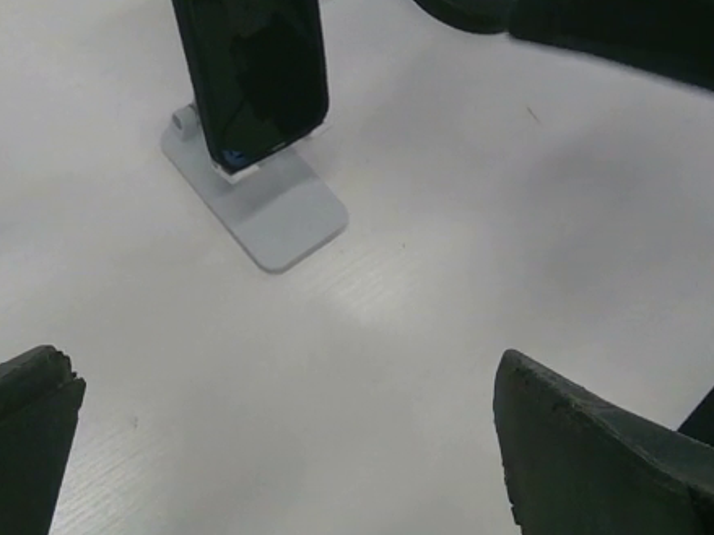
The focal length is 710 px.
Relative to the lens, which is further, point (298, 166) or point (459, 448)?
point (298, 166)

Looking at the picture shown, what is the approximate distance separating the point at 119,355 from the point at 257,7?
18.3cm

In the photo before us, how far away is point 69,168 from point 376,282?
18.7cm

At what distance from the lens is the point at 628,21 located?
20.4cm

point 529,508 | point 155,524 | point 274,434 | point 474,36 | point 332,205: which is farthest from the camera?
point 474,36

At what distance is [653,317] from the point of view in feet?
1.536

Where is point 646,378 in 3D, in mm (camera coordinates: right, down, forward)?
(177, 68, 446)

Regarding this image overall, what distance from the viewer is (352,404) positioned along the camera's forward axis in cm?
37.9

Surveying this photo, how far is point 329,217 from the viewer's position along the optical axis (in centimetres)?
42.0

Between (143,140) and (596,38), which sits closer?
(596,38)

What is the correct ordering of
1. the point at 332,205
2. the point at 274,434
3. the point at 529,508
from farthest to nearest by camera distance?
the point at 332,205, the point at 274,434, the point at 529,508

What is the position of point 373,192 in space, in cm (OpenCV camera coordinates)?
(0.9, -4.6, 44.4)

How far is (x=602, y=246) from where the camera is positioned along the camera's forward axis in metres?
0.481

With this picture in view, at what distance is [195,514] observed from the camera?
330 millimetres

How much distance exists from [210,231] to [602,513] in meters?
0.330

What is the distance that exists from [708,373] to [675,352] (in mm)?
24

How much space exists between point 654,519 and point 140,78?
41.4 cm

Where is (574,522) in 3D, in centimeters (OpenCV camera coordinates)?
(3.1, 3.7, 10.3)

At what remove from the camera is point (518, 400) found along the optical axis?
13.1 cm

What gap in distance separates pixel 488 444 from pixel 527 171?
0.194 m

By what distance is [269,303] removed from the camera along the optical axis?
1.278 ft

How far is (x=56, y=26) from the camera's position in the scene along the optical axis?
1.401ft
